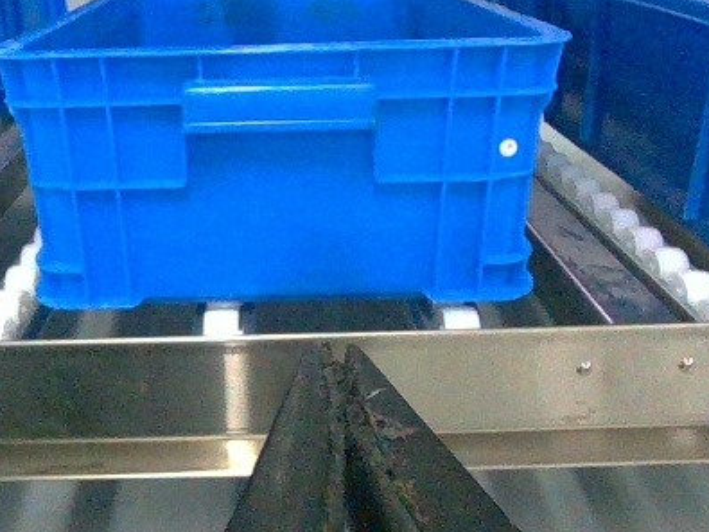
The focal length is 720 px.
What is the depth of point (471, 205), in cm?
43.0
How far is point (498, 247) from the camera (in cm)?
43.7
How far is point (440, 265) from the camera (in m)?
0.442
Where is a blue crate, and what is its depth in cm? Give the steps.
Pixel: (271, 137)
Edges: (25, 143), (537, 134)
Size in the image = √((537 − 25)² + (143 − 134)²) = 512 px
Physical size ≈ 29.2 cm
Depth = focal length × physical size / size in the image = 720 × 29.2 / 512 = 41.1 cm
